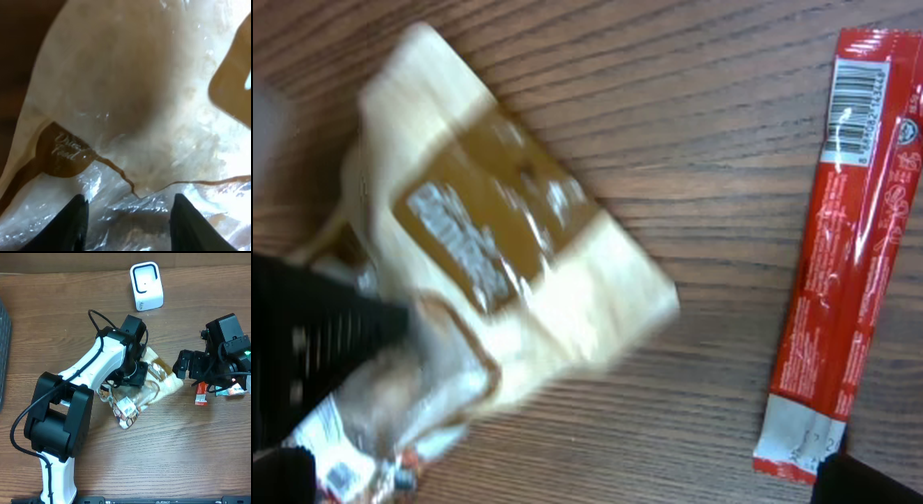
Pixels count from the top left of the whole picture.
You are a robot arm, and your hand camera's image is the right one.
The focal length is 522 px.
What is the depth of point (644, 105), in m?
0.199
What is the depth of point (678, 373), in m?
0.212
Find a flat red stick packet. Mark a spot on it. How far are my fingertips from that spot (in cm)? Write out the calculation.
Where the fingertips would meet: at (566, 477), depth: about 9.5 cm
Flat red stick packet: at (853, 241), depth: about 17.0 cm
Forward = object depth - fingertip depth = 17.0 - 9.5 = 7.5 cm
Right of the fingertips: about 9.4 cm
Down from the fingertips: about -5.0 cm
Straight-line distance = sqrt(forward^2 + right^2 + down^2) = sqrt(7.5^2 + 9.4^2 + (-5.0)^2) = 13.0 cm
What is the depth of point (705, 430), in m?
0.212
